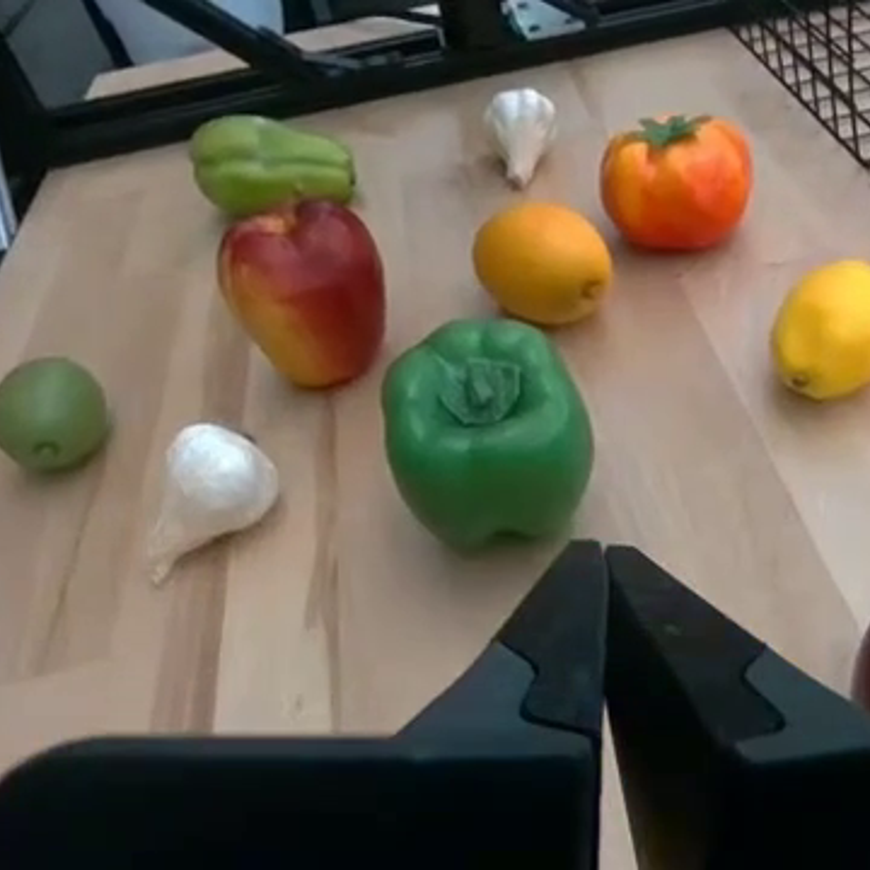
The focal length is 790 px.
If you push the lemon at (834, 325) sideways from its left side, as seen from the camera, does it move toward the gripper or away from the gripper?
away from the gripper
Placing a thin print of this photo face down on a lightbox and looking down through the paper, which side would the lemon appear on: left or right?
left
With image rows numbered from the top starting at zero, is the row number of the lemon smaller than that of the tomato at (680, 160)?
no
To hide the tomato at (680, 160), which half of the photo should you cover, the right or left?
right
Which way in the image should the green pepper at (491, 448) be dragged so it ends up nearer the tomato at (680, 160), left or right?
right
